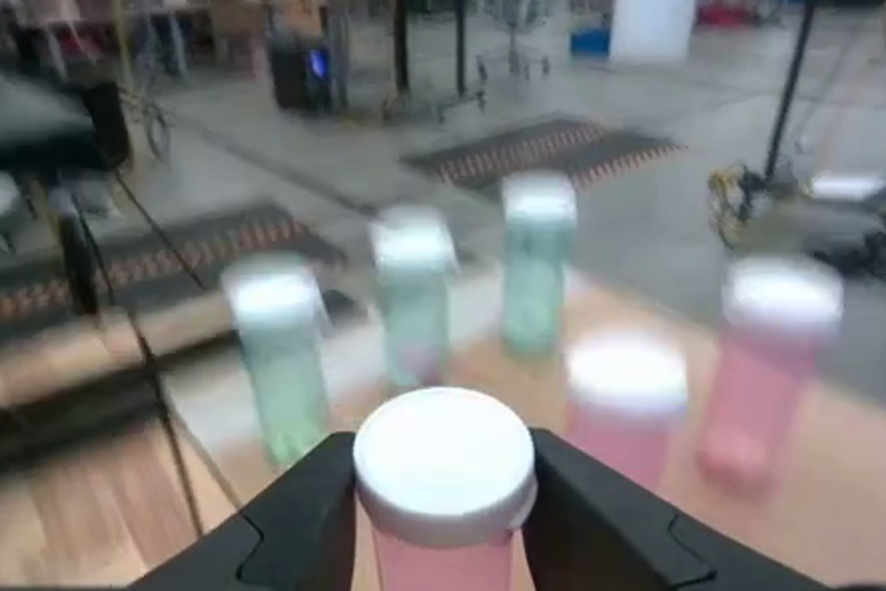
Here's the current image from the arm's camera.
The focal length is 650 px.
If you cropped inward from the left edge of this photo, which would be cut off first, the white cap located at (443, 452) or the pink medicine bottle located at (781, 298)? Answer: the white cap
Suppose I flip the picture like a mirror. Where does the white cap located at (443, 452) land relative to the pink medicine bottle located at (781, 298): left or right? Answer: right
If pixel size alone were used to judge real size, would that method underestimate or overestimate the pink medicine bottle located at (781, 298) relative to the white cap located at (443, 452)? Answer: underestimate
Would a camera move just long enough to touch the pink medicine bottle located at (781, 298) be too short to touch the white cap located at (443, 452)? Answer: no
